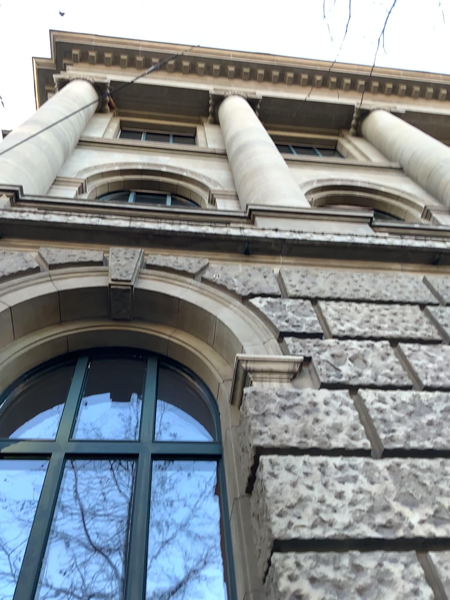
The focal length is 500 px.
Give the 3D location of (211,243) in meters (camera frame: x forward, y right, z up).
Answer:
(4.53, -0.12, 0.46)

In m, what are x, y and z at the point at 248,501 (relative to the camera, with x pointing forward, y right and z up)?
(2.43, 0.12, -1.01)

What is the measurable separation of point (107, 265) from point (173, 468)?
5.73 ft

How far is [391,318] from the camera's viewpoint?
3826 millimetres

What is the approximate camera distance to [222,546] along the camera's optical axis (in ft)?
9.20

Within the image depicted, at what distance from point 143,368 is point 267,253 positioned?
1.54 m

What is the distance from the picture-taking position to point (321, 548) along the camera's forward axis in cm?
215

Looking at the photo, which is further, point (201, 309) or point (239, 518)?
point (201, 309)

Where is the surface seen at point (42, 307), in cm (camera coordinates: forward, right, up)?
(374, -136, -9)

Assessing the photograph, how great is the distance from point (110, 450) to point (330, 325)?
176cm

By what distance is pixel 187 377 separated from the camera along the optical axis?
401cm

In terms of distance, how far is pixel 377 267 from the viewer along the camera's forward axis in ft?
14.9

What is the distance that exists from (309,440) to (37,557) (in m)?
1.54

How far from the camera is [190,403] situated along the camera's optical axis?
172 inches

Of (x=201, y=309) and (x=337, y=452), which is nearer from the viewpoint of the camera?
(x=337, y=452)

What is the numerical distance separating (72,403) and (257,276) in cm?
186

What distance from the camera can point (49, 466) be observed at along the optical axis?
3043 millimetres

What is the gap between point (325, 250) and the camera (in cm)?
465

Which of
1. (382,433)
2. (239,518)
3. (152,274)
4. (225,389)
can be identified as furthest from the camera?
(152,274)

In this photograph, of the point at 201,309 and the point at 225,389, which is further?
the point at 201,309

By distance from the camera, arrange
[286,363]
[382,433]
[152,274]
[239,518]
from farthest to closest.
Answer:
[152,274] → [286,363] → [382,433] → [239,518]

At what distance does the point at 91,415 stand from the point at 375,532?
120 inches

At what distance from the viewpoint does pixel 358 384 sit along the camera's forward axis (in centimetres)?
312
